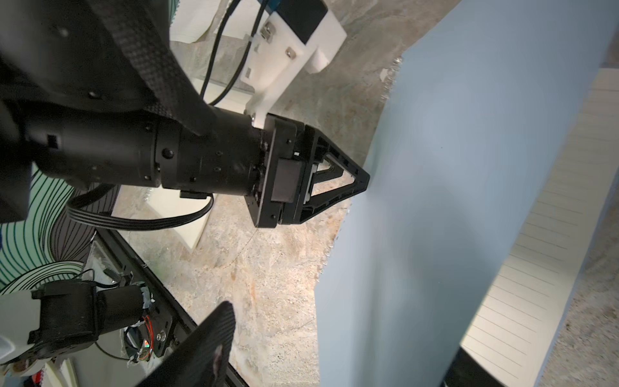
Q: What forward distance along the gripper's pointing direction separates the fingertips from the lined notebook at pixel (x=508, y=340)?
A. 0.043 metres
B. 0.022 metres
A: A. 0.043 metres
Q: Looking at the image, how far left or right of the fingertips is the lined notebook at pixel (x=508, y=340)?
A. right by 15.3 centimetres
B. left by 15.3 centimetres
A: A. right by 15.3 centimetres
